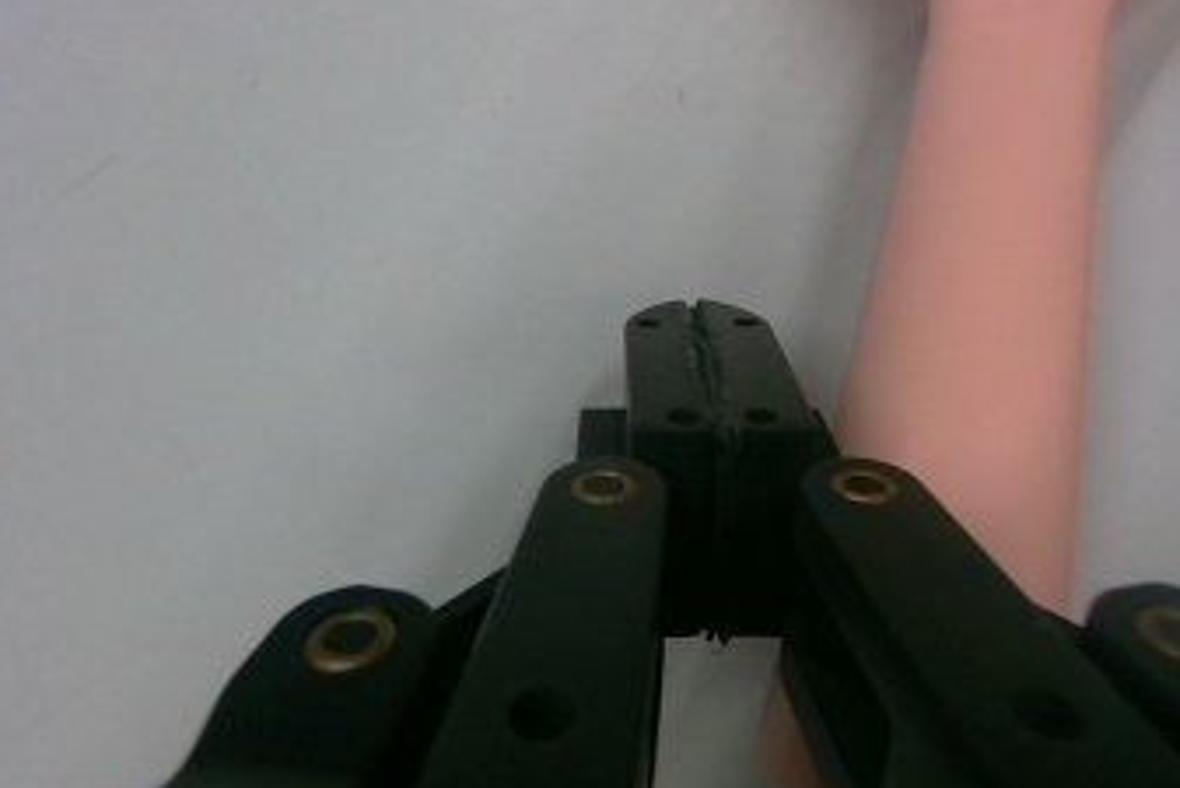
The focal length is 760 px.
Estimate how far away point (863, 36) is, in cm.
11.7
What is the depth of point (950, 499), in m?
0.08
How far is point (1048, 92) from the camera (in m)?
0.09
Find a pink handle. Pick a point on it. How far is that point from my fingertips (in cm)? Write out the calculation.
Where the fingertips would meet: at (674, 366), depth ~ 10.8 cm
Pink handle: at (982, 243), depth ~ 9.0 cm
Ahead = object depth - fingertip depth = 9.0 - 10.8 = -1.8 cm
Right of the fingertips ~ 3.6 cm
Down from the fingertips ~ -1.4 cm
Straight-line distance = sqrt(ahead**2 + right**2 + down**2) = sqrt((-1.8)**2 + 3.6**2 + (-1.4)**2) = 4.3 cm
